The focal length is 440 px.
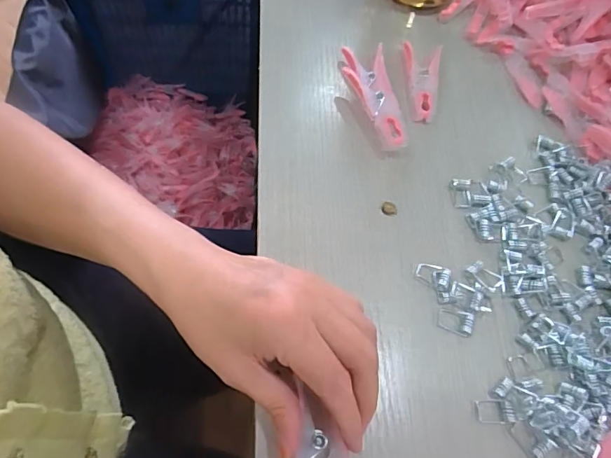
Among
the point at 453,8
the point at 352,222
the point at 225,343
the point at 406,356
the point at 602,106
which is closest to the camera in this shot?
the point at 225,343

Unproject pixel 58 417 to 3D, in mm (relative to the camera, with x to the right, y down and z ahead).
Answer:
(-150, 114, 269)

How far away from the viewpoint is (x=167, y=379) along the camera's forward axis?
18.62 inches

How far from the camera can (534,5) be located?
0.397 meters

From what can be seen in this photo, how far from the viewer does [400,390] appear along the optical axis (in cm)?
27.2

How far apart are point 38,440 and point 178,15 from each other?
98.8 cm

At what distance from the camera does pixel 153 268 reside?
251 mm

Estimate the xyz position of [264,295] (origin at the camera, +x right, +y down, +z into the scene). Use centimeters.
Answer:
(-2.1, 3.5, 23.1)

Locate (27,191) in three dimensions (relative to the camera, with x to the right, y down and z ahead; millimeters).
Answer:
(-182, -25, 290)

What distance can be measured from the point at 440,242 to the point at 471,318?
58mm

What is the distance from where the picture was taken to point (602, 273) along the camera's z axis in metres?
0.314

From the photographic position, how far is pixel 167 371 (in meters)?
0.468

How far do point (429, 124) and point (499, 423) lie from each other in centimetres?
22.3

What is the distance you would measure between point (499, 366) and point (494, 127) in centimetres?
19.3

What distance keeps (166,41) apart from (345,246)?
38.14 inches

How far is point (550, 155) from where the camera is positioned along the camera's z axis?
35.5cm

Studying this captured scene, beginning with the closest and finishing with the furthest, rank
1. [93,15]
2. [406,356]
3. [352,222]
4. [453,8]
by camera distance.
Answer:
[406,356]
[352,222]
[453,8]
[93,15]

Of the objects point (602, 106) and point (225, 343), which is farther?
point (602, 106)

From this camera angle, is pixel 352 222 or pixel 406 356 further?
pixel 352 222

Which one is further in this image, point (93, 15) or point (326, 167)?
point (93, 15)

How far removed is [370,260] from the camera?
307 mm

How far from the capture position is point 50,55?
786mm
